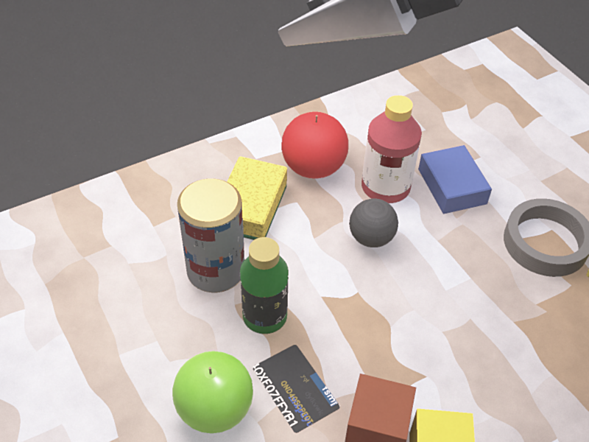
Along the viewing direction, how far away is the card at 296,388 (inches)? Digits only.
31.1
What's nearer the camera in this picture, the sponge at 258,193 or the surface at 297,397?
surface at 297,397
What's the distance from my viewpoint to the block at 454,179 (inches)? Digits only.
37.1
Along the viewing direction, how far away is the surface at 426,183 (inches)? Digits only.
38.4
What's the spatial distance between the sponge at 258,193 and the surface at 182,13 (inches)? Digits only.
73.8
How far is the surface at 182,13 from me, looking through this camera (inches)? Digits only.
103.7
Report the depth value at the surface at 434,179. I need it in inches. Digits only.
37.3
